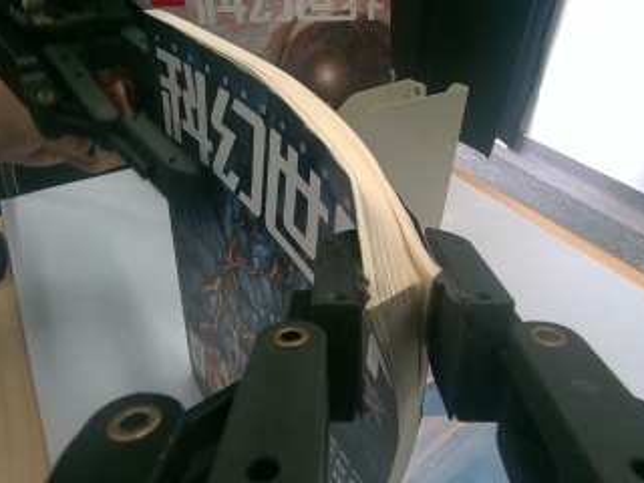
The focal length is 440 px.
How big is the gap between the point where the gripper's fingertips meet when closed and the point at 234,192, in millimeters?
83

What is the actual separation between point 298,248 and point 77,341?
12.88 inches

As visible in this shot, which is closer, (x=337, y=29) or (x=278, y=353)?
(x=278, y=353)

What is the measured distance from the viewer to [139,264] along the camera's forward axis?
17.99 inches

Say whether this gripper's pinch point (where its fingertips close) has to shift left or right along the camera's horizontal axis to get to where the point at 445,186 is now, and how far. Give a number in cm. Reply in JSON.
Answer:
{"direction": "right", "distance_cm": 10.9}

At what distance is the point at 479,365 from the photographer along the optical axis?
0.240 feet

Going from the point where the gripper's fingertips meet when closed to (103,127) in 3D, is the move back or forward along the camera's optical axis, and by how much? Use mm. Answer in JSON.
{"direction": "forward", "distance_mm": 80}

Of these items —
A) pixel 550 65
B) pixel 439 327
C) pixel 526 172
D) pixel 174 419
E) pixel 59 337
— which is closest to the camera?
pixel 174 419

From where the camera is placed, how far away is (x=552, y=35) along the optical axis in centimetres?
162.5

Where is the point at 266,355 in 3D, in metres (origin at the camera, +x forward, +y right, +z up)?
(0.066, -0.008, -0.017)

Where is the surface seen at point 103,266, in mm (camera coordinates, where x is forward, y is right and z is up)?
(454, -218, -25)

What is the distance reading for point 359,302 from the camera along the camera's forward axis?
0.074 meters

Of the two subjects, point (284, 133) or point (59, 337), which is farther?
point (59, 337)

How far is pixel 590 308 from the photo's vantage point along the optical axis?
398mm

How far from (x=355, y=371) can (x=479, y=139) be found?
1.647 meters

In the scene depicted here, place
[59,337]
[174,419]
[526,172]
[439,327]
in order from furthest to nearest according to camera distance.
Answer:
[526,172] → [59,337] → [439,327] → [174,419]

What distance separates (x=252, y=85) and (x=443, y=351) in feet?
0.296

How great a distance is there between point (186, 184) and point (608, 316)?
39.2 centimetres

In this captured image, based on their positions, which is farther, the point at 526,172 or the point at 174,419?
the point at 526,172

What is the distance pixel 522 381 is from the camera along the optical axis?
0.202 feet

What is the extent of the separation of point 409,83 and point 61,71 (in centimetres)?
32.1

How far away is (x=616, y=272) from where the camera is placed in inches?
17.14

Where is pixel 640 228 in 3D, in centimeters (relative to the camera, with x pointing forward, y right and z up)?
(153.5, 118.6, 4.9)

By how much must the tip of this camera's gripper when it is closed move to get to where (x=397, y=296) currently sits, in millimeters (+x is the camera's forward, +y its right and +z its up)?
(-26, -2, -5)

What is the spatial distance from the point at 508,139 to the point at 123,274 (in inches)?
75.73

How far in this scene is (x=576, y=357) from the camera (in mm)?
62

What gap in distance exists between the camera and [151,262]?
18.05 inches
